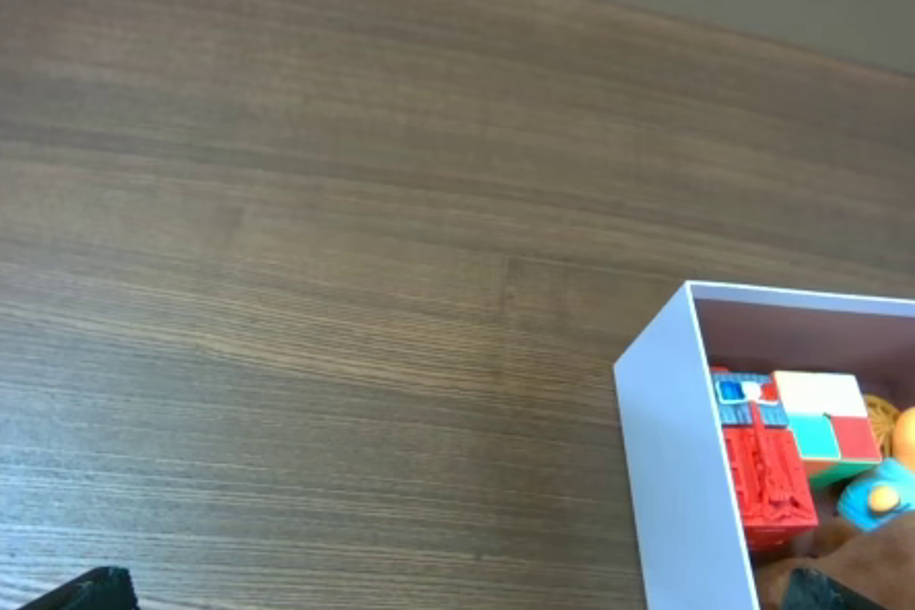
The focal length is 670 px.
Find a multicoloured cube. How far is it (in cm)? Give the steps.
Pixel: (823, 402)
Edge pixels: (813, 374), (847, 476)
Span in pixels = √((847 - 813)² + (476 - 374)²) = 108 px
Physical span ≈ 5.4 cm
Depth = focal length · physical span / span in pixels = 670 · 5.4 / 108 = 33.5 cm
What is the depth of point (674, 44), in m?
0.545
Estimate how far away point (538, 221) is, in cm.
43.2
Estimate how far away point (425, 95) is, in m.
0.467
